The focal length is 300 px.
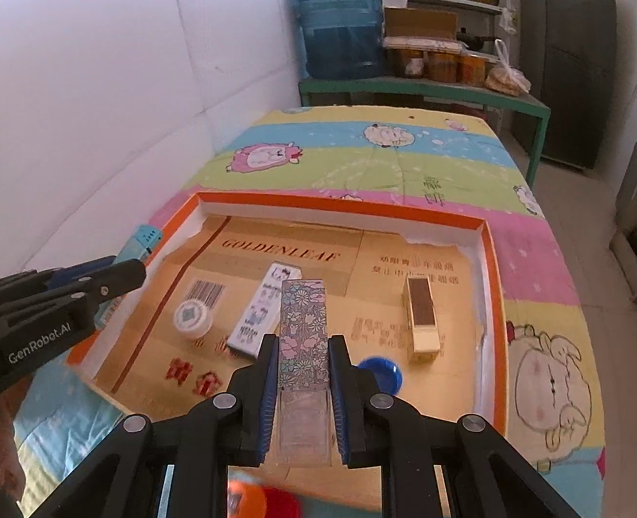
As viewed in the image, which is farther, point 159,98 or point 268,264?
point 159,98

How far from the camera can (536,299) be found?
0.684ft

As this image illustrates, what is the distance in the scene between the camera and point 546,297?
208 millimetres

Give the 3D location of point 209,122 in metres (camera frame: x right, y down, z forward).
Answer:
(-0.187, -0.237, 0.456)

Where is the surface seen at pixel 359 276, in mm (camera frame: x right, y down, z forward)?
(33, 14, 239)

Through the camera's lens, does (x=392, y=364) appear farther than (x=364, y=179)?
No

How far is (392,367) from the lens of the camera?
16.9 cm

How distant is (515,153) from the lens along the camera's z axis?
5.036ft

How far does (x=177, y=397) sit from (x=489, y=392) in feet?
0.678

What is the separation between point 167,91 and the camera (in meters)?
0.345

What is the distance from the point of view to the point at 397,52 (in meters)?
0.748

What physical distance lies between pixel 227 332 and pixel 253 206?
142mm

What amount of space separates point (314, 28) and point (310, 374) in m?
0.986

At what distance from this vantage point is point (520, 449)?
128mm

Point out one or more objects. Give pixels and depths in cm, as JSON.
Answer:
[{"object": "cartoon cloth", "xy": [360, 152], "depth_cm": 41.6}, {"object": "gold lighter", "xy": [422, 320], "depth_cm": 18.5}, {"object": "floral lighter", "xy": [303, 337], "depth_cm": 11.6}, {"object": "blue cap", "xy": [382, 370], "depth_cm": 17.3}, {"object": "white cartoon lighter", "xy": [263, 307], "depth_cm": 20.9}, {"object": "white cap", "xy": [192, 317], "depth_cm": 20.7}]

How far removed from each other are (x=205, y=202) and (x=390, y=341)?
9.67 inches

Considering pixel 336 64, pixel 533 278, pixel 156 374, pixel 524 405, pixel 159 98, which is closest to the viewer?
pixel 524 405

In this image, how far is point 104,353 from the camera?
199 mm
